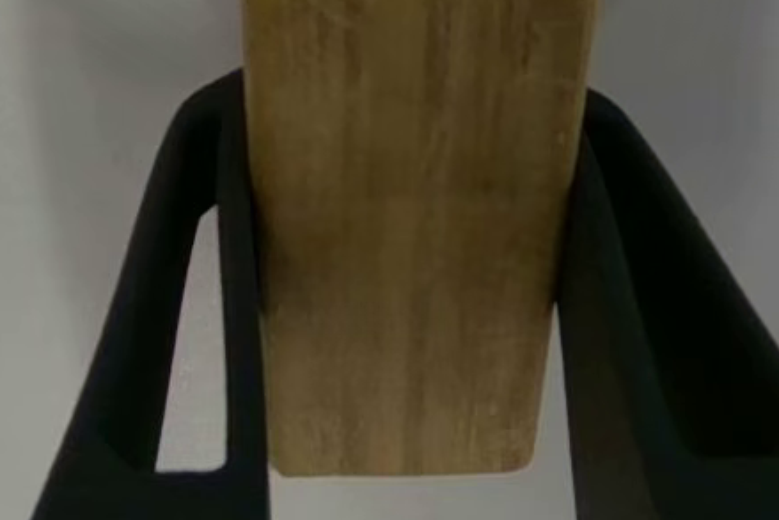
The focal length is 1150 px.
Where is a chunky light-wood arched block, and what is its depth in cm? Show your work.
Location: (416, 165)
Edges: (251, 163), (575, 163)
Apparent size = 575 - 251 = 324 px
True size: about 2.9 cm
Distance = focal length * true size / apparent size = 1150 * 2.9 / 324 = 10.3 cm
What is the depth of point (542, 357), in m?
0.113
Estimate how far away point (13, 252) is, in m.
0.146
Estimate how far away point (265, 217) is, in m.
0.104
